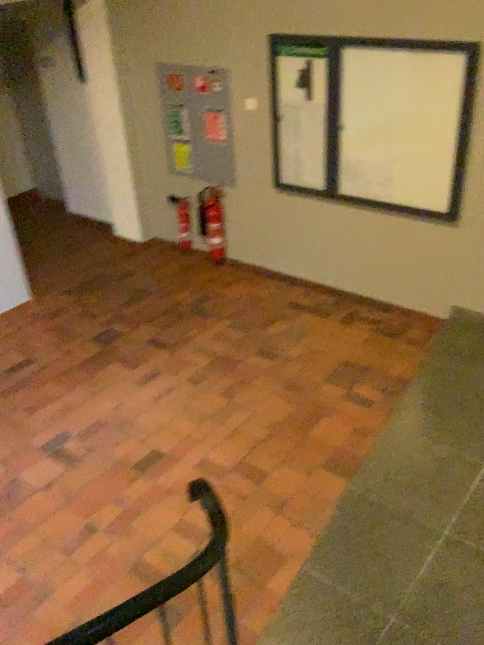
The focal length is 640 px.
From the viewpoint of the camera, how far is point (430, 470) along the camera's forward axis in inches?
131

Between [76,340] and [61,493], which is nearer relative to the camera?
[61,493]

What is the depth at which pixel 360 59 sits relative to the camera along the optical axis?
4.26 m

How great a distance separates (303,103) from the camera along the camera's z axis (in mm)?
4724

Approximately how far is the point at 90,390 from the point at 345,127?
102 inches

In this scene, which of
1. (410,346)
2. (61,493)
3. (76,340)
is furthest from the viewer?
(76,340)

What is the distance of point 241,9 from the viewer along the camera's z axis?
15.6ft

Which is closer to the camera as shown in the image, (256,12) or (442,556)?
(442,556)

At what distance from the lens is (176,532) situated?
128 inches

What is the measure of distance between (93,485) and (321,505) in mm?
1280

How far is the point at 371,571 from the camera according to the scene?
2.82 metres

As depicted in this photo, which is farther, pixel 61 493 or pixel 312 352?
pixel 312 352

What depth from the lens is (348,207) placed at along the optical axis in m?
4.88

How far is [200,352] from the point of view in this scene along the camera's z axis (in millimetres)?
4695

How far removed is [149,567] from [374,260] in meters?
2.90

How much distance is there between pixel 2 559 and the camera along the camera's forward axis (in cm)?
320

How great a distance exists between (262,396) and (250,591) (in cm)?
146

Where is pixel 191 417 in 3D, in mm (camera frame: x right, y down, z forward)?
(-324, 606, 4065)

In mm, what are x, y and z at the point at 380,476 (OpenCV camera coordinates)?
(724, 804, 3309)

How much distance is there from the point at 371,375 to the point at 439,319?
0.84m

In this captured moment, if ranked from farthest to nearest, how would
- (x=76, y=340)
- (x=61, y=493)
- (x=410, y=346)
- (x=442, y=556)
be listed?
(x=76, y=340), (x=410, y=346), (x=61, y=493), (x=442, y=556)

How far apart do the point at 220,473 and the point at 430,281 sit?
7.22ft

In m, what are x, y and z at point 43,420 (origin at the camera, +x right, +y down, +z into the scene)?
(-1.28, 0.63, 4.12)
